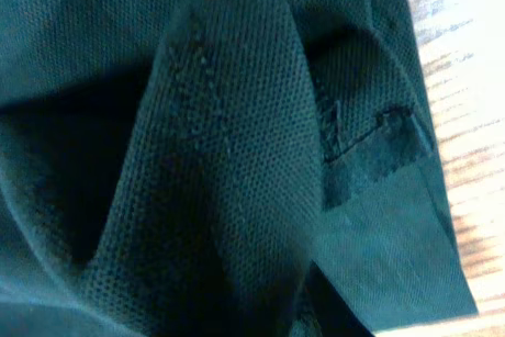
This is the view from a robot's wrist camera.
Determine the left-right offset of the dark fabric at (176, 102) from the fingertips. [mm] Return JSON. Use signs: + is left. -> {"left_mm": 18}
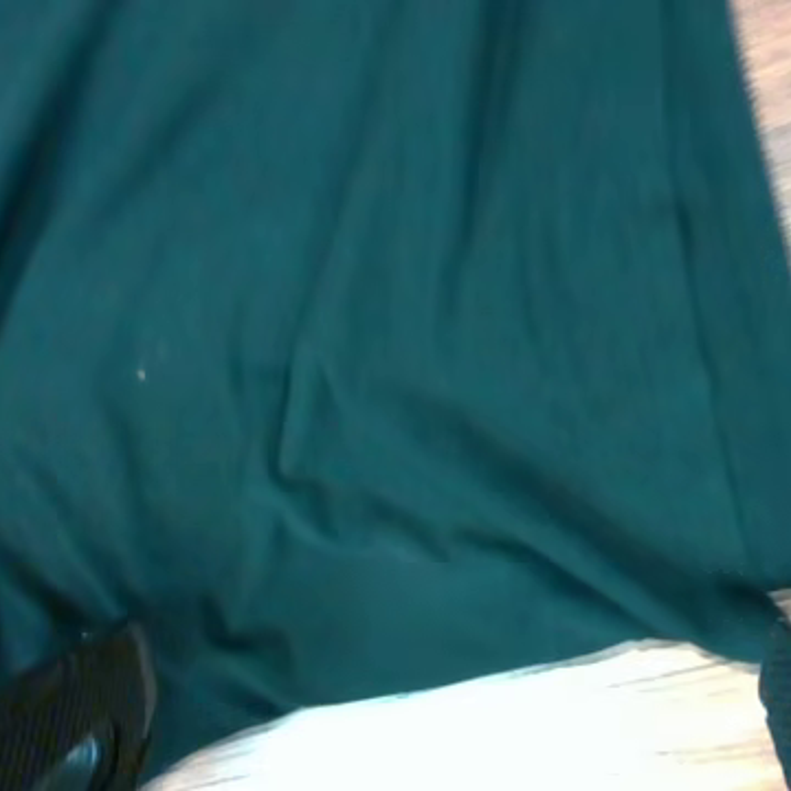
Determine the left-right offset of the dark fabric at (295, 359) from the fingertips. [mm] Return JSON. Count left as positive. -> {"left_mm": 83}
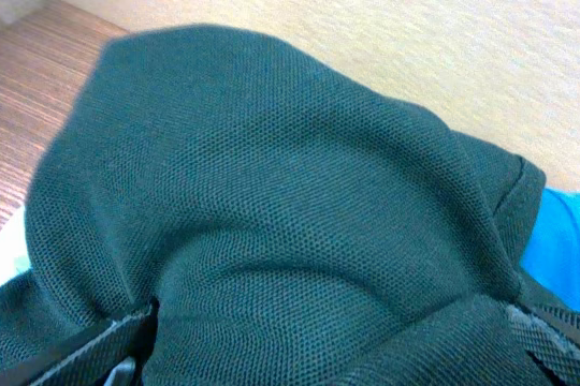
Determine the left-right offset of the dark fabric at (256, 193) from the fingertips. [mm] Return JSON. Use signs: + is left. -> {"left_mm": 17}
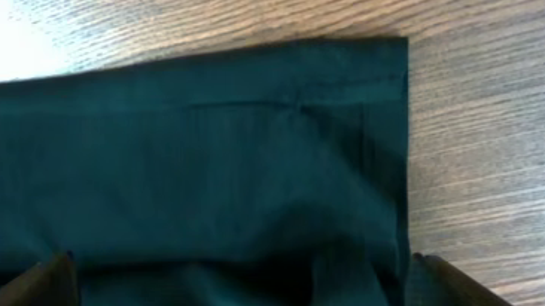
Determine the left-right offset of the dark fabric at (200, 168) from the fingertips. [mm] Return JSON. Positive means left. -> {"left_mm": 26}
